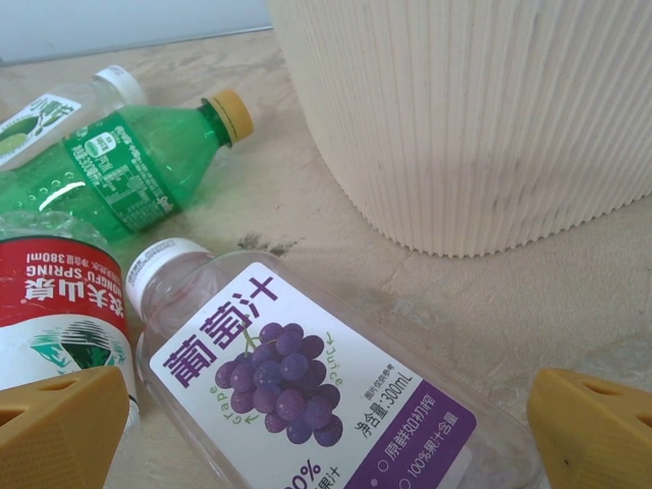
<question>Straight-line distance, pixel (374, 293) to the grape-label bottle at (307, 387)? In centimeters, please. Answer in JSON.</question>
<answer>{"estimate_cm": 7.2}</answer>
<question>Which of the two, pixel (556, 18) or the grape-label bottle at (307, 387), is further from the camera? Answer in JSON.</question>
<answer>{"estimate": "grape-label bottle at (307, 387)"}</answer>
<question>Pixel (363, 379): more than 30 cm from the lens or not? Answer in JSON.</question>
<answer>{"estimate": false}</answer>
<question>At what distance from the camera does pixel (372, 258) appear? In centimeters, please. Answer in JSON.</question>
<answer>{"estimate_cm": 19.6}</answer>
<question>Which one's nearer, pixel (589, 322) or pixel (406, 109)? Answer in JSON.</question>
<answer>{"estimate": "pixel (406, 109)"}</answer>
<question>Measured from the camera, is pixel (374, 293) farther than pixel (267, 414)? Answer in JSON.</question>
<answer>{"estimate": true}</answer>
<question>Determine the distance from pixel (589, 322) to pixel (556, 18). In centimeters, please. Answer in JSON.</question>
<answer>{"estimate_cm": 11.4}</answer>
